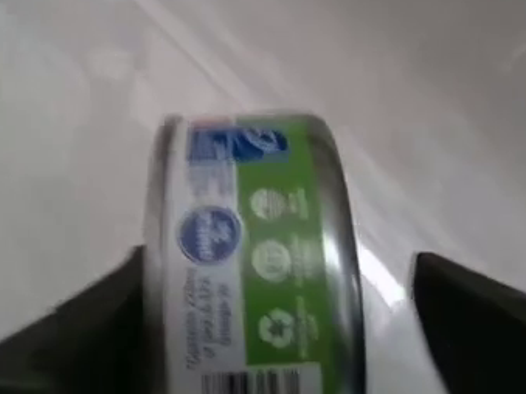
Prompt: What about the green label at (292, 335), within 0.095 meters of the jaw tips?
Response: yes

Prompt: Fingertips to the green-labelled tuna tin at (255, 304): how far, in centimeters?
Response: Around 4.2 centimeters, I'd say.

